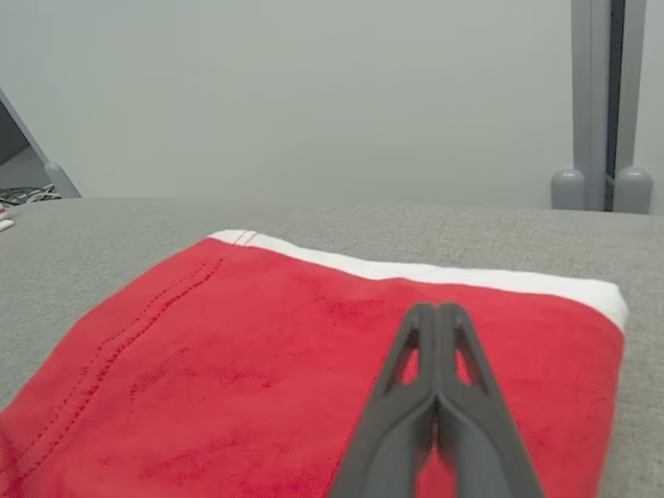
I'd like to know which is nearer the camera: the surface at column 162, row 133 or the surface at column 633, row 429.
surface at column 633, row 429

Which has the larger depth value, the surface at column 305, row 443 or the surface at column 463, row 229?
surface at column 463, row 229

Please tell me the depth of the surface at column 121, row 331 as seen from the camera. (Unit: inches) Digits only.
7.2

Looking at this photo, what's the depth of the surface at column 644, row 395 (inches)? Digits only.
6.4

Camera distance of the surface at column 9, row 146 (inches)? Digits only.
81.8

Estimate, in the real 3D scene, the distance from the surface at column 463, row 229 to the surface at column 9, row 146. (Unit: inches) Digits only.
85.6

